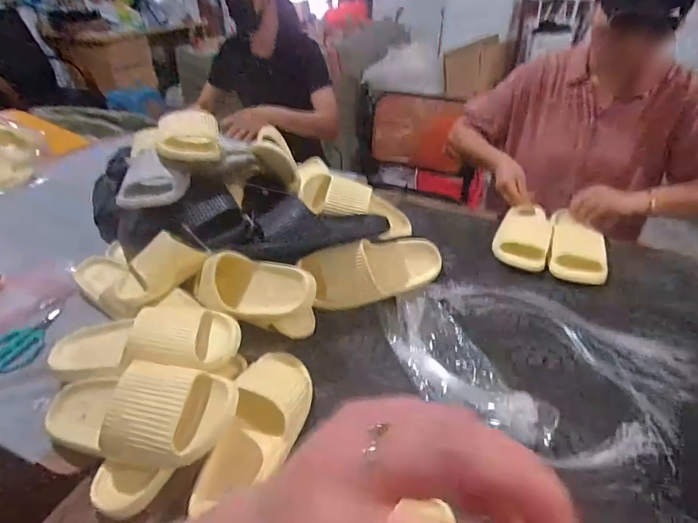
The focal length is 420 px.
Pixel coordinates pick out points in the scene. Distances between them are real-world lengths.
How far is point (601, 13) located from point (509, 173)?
1.146 ft

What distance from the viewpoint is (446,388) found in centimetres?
58.6

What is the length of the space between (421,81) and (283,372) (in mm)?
2162

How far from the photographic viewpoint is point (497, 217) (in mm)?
996

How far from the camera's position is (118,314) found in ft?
2.26

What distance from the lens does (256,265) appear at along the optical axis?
0.64 m

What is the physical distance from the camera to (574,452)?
0.54 meters

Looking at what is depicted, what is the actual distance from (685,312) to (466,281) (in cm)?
40.2

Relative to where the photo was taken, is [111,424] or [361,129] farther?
[361,129]

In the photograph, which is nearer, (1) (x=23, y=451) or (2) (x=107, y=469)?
(2) (x=107, y=469)

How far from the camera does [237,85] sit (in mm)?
1395

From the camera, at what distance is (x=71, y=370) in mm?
606

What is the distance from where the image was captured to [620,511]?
1.594ft

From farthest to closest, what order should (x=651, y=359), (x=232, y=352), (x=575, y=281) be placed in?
(x=575, y=281), (x=651, y=359), (x=232, y=352)

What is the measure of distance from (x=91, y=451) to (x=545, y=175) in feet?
3.67

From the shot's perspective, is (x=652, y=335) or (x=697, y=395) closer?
(x=697, y=395)

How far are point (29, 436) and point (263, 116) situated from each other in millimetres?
969

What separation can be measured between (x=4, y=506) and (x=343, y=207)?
0.67m

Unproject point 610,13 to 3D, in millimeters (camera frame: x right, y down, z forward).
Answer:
(489, -466, 784)

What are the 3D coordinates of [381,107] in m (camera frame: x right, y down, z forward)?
(0.164, -0.771, 2.090)

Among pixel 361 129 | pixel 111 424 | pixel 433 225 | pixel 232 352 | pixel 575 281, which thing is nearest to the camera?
pixel 111 424

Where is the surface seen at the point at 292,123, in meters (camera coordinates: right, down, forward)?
(-0.178, -0.434, 1.315)

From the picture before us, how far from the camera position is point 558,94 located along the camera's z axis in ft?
3.33
